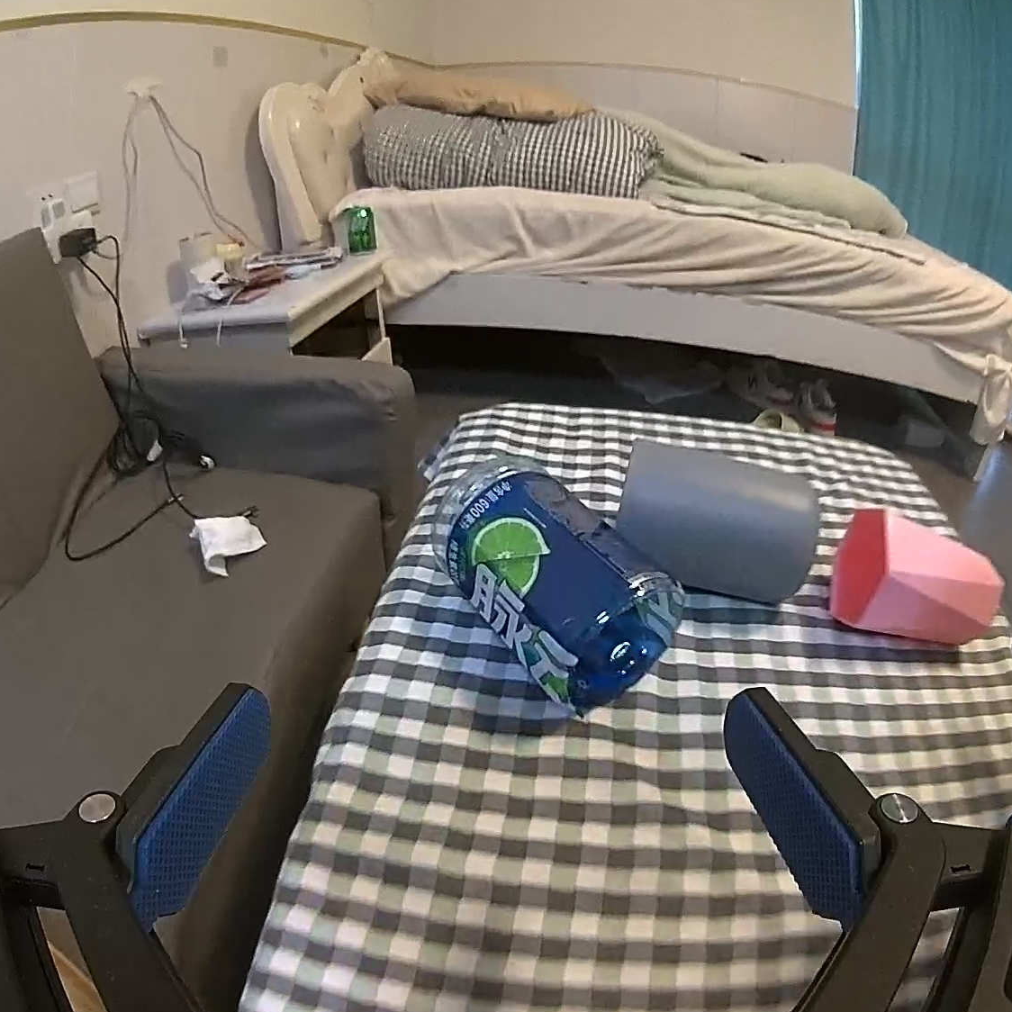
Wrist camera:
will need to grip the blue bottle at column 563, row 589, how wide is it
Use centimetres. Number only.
6.4
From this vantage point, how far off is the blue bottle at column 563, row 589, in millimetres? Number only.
208
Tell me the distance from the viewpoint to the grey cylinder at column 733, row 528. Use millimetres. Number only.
247
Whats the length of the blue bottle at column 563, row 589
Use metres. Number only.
0.119
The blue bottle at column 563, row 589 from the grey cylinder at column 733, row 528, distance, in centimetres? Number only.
9.9
